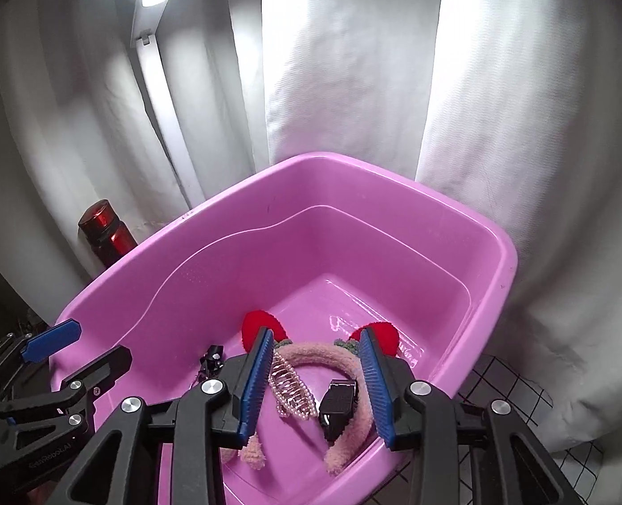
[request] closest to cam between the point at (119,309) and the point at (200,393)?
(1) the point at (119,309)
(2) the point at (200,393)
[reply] (2) the point at (200,393)
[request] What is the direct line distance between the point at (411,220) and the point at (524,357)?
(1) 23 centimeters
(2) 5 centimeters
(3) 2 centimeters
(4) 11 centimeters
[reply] (1) 23 centimeters
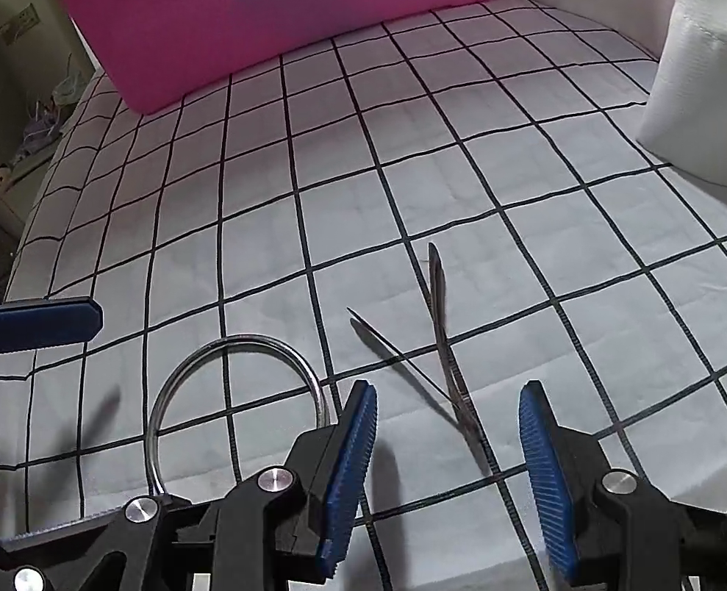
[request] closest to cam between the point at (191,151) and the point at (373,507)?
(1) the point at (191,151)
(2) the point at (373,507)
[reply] (2) the point at (373,507)
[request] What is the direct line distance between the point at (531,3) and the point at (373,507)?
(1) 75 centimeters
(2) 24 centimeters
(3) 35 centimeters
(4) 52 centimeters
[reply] (3) 35 centimeters
